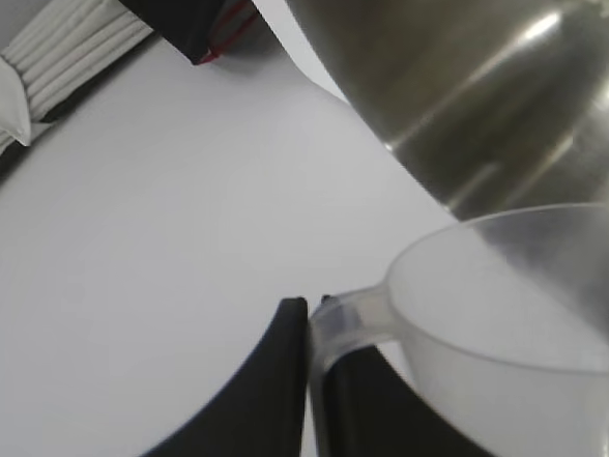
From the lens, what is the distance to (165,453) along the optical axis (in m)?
0.067

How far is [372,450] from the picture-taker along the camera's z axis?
0.220 feet

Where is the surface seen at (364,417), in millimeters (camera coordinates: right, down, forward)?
(8, 26, 76)

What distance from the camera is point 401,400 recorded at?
81 millimetres

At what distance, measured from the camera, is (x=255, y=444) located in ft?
0.224

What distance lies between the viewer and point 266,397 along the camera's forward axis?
0.267ft

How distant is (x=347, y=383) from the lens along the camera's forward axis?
0.086 meters

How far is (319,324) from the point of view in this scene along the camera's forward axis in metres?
0.110

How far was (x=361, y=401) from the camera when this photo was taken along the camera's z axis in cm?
8.0

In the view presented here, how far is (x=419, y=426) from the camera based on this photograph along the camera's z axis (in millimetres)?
74
